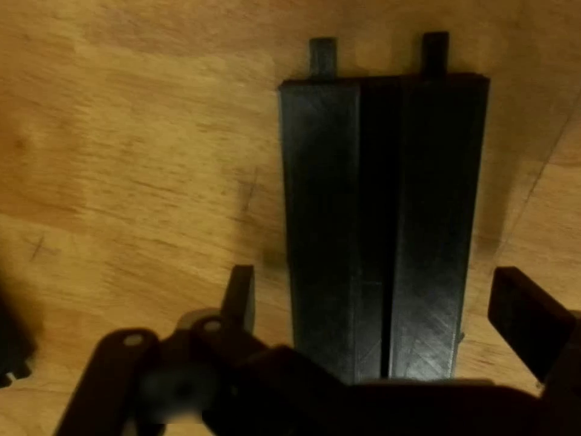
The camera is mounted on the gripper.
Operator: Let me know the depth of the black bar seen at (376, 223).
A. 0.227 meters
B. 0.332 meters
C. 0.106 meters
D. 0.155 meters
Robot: D
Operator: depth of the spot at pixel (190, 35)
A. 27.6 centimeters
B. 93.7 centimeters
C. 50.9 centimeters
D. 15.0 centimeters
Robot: D
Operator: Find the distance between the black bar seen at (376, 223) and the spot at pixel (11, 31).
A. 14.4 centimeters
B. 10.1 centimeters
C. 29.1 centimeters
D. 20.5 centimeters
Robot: A
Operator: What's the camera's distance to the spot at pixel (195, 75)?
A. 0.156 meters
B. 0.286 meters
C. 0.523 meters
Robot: A
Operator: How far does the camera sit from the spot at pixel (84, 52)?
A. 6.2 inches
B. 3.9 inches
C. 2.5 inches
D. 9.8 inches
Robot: A
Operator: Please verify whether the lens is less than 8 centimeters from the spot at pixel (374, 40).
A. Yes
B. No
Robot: B
